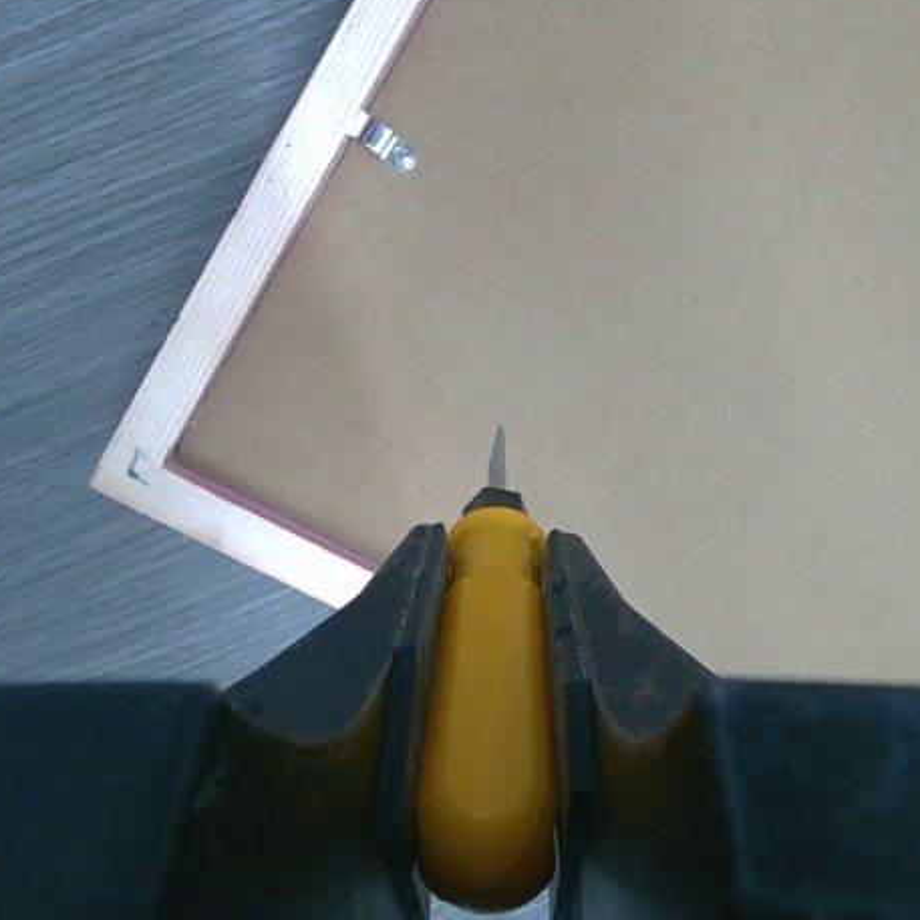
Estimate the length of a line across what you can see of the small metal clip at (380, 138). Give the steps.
Physical span ~ 1.9 cm
Edge pixels: (361, 123), (415, 165)
Apparent span = sqrt((415 - 361)**2 + (165 - 123)**2) = 68 px
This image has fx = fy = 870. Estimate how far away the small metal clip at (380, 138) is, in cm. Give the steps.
Distance from the camera = focal length * physical span / apparent span = 870 * 1.9 / 68 = 24.3 cm
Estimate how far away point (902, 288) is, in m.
0.287
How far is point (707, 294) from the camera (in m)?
0.277
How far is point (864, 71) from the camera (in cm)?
27.2
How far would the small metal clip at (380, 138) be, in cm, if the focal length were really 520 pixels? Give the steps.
Distance from the camera = focal length * physical span / apparent span = 520 * 1.9 / 68 = 14.5 cm
